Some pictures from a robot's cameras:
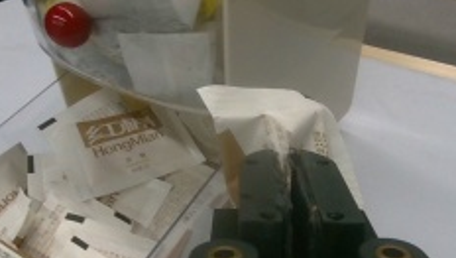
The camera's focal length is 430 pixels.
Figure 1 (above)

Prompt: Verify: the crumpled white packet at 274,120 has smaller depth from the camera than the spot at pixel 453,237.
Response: yes

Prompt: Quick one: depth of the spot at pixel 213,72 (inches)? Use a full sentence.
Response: From the lens, the spot at pixel 213,72 is about 6 inches away.

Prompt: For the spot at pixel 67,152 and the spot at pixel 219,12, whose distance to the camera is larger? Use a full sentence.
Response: Checking the spot at pixel 67,152 against the spot at pixel 219,12, the farther from the camera turns out to be the spot at pixel 67,152.

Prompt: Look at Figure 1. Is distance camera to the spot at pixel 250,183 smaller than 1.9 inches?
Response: no

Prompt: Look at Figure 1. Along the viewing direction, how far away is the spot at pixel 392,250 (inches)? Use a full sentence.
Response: The camera is separated from the spot at pixel 392,250 by 3 inches.

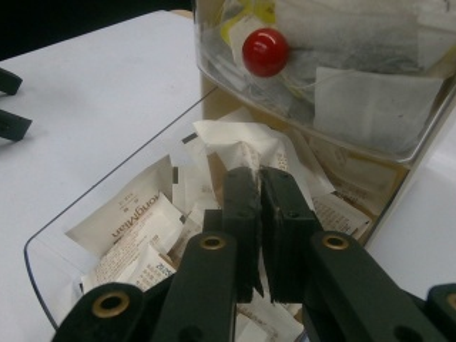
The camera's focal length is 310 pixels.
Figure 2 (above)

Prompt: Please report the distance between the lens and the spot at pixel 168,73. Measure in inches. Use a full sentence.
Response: In this image, the depth of the spot at pixel 168,73 is roughly 15 inches.

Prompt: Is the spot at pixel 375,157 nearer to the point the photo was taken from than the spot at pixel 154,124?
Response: yes

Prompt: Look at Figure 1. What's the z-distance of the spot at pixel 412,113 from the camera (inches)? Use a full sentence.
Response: The distance from the camera to the spot at pixel 412,113 is 14 inches.

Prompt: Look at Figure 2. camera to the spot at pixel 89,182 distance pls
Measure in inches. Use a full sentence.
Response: The spot at pixel 89,182 is at a depth of 10 inches.

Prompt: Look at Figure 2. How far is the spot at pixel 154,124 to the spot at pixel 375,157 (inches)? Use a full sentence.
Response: The spot at pixel 154,124 and the spot at pixel 375,157 are 9 inches apart.

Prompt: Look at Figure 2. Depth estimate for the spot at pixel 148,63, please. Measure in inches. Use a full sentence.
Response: The camera is separated from the spot at pixel 148,63 by 15 inches.

